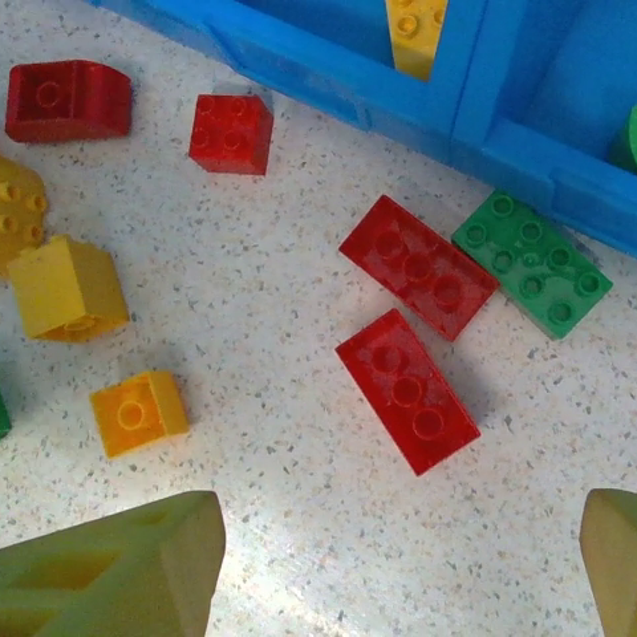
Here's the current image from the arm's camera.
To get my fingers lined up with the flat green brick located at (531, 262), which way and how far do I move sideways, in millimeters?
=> That's 55 mm right.
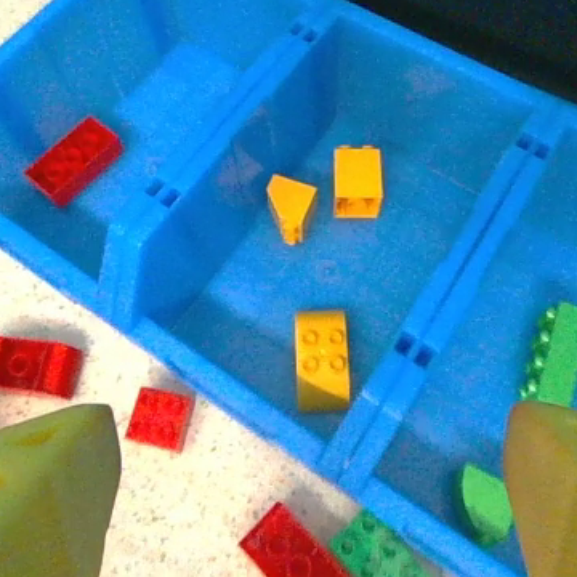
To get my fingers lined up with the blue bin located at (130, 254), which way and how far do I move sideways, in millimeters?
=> That's 91 mm left.
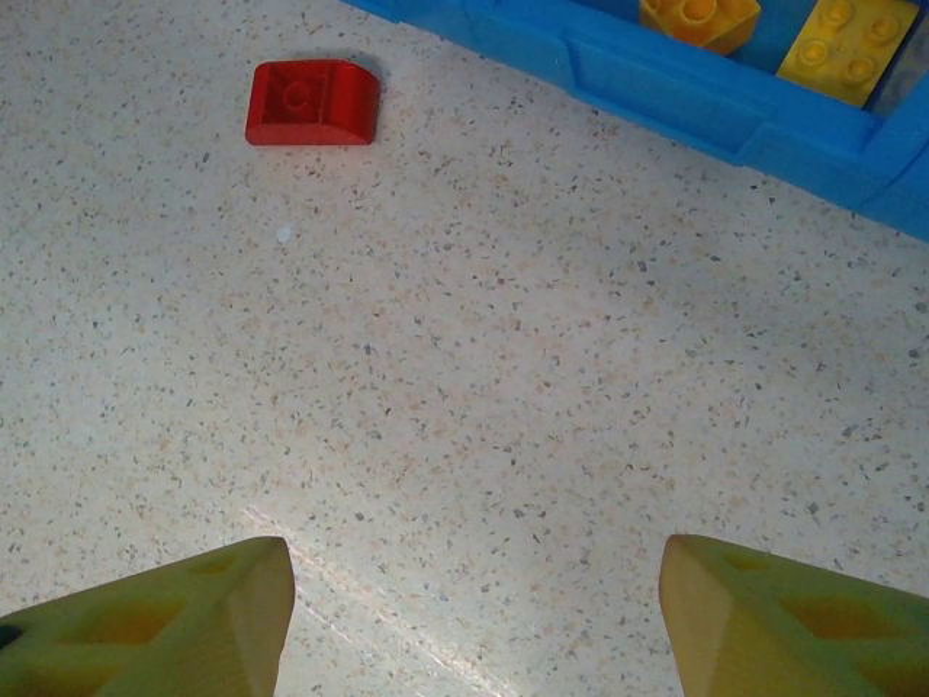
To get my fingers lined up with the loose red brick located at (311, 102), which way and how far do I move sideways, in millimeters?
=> That's 72 mm left.
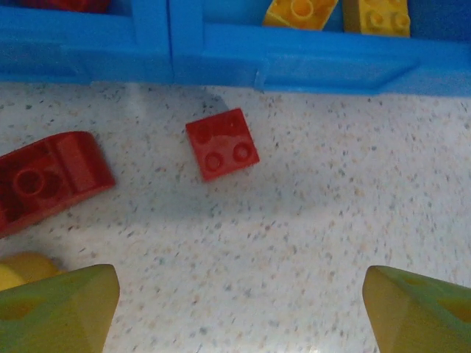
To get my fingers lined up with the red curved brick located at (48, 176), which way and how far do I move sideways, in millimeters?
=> That's 92 mm left.
